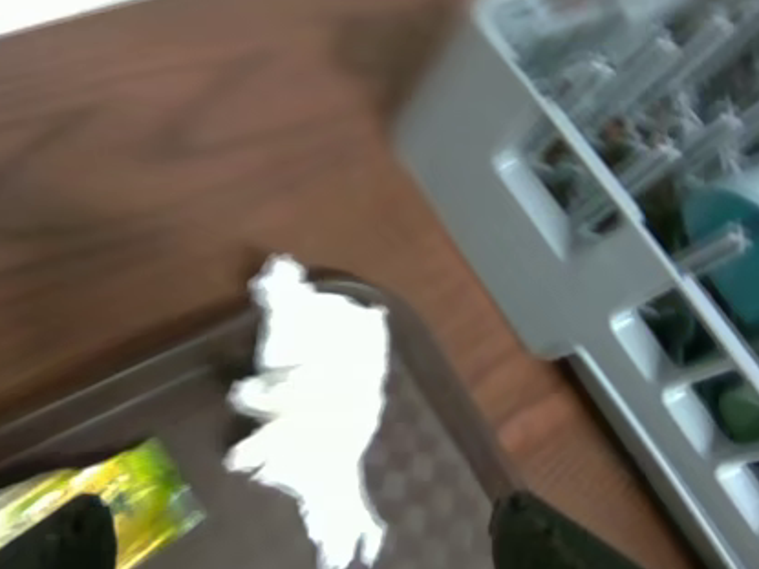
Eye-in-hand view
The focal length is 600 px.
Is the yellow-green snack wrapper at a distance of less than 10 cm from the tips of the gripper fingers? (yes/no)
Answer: no
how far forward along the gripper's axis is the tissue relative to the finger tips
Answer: About 15.8 cm along the axis.
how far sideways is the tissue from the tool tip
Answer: That's 0.7 cm right.
